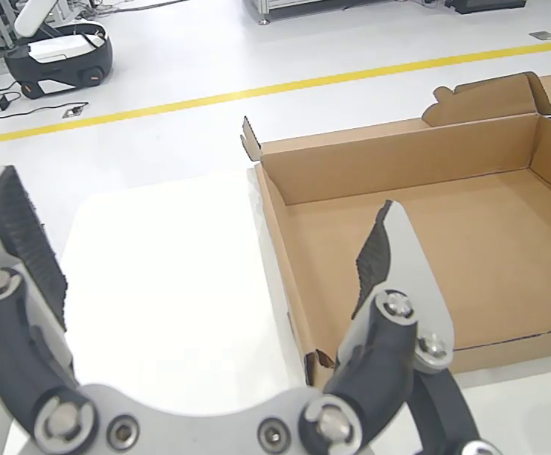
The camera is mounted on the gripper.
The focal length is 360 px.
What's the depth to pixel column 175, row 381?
~0.30 m
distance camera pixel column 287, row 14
~2.80 m
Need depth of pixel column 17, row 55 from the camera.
~1.87 m
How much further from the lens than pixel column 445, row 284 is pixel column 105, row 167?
~1.24 m
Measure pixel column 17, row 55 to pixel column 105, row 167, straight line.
~1.19 m
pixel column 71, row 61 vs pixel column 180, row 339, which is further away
pixel column 71, row 61
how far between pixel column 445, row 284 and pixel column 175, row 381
~0.25 m
